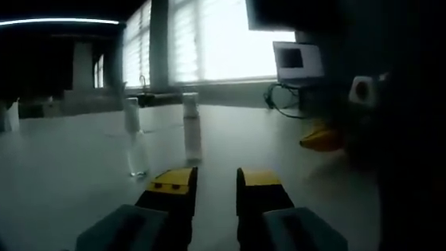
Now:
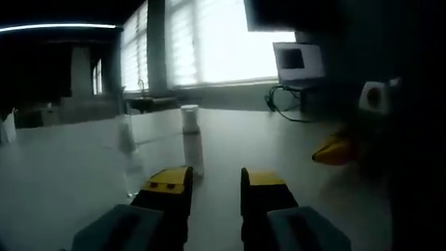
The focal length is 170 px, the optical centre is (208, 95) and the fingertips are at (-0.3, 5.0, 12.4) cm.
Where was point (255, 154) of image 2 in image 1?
[253, 150]
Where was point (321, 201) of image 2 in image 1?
[313, 189]
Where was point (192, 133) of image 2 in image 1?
[192, 117]
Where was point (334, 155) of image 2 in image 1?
[321, 142]
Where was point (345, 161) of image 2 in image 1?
[333, 148]
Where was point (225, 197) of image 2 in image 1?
[222, 191]
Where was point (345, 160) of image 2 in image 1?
[333, 148]
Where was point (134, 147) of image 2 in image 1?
[141, 129]
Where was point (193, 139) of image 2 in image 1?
[192, 123]
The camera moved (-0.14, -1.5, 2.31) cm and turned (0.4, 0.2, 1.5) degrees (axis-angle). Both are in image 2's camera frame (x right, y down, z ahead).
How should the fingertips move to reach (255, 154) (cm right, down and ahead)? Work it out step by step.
In image 1: (253, 150)
Lens distortion: small
Without the rotation = (253, 150) rotated by (-0.4, -0.2, -1.5) degrees = (254, 150)
Disparity in y = 150 - 154 = -4 px, too small to triangulate
Depth by eye ≈ 34.4 cm
Right of the camera ≈ 10.2 cm
Down from the camera ≈ 12.9 cm
Offset = (right, down, depth) - fingertips = (10.2, 12.9, 34.4) - (-0.3, 5.0, 12.4) = (10.5, 7.9, 22.0) cm
Would the fingertips close on that exact spot? no
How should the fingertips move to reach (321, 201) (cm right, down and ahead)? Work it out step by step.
In image 1: (313, 189)
Lens distortion: too large to triangulate
Depth by eye ≈ 14.5 cm
Right of the camera ≈ 14.2 cm
Down from the camera ≈ 13.3 cm
Offset = (right, down, depth) - fingertips = (14.2, 13.3, 14.5) - (-0.3, 5.0, 12.4) = (14.5, 8.3, 2.1) cm
Would the fingertips close on that exact spot? no
